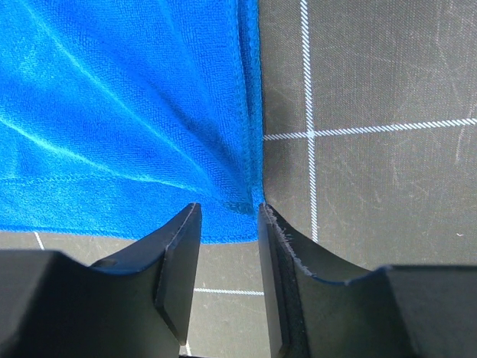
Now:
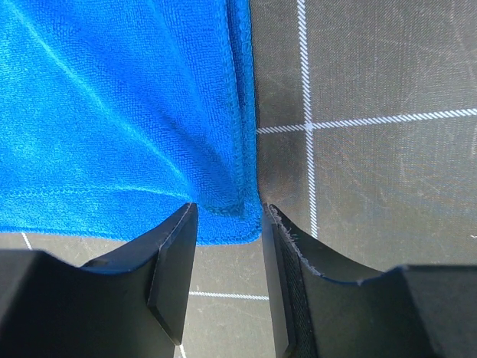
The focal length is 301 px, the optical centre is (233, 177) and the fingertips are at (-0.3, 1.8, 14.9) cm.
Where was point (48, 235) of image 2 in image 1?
[61, 235]
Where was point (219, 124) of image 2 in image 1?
[229, 131]
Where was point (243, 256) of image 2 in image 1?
[248, 254]
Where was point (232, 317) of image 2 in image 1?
[236, 313]
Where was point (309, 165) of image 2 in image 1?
[311, 170]
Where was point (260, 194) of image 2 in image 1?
[265, 196]
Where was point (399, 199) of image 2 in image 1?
[392, 201]
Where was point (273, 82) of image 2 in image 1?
[279, 93]
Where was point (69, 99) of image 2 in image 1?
[94, 102]
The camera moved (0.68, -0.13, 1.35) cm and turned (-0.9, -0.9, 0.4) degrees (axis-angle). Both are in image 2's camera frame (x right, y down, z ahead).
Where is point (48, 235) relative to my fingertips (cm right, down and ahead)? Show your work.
Same point in image 1: (61, 235)
Lens distortion: small
With the camera's turn undone = (61, 235) rotated by (0.9, 0.9, -0.4) degrees = (68, 231)
Parallax in x = 68 − 48 = 20 px
Pixels from centre = 68 − 233 = -165 px
Depth = (focal length × move right − pixels from centre × move ahead) ÷ parallax = (301 × 0.68 − (-165) × 1.35) ÷ 20 = (204.68 − (-222.75)) ÷ 20 = 427.43 ÷ 20 = 21.4 cm
Right of the camera ≈ -13.4 cm
Down from the camera ≈ 4.2 cm
Offset = (right, down, depth) − fingertips = (-13.4, 4.2, 21.4) − (-0.3, 1.8, 14.9) = (-13.1, 2.4, 6.5) cm
If I closed now, would that point be between the fingertips? no
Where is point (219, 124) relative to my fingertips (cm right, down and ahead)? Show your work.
Same point in image 1: (229, 131)
Lens distortion: small
With the camera's turn undone = (229, 131) rotated by (0.9, 0.9, -0.4) degrees = (233, 126)
Parallax in x = 233 − 219 = 14 px
Pixels from centre = 233 − 233 = 0 px
Depth = (focal length × move right − pixels from centre × move ahead) ÷ parallax = (301 × 0.68 − 0 × 1.35) ÷ 14 = (204.68 − 0) ÷ 14 = 204.68 ÷ 14 = 14.6 cm
Right of the camera = (x − centre x) × depth ÷ focal length = (219 − 233) × 14.6 ÷ 301 = -0.7 cm
Down from the camera = (y − centre y) × depth ÷ focal length = (124 − 177) × 14.6 ÷ 301 = -2.6 cm
Offset = (right, down, depth) − fingertips = (-0.7, -2.6, 14.6) − (-0.3, 1.8, 14.9) = (-0.4, -4.4, -0.3) cm
If I closed now, would that point be between the fingertips? no
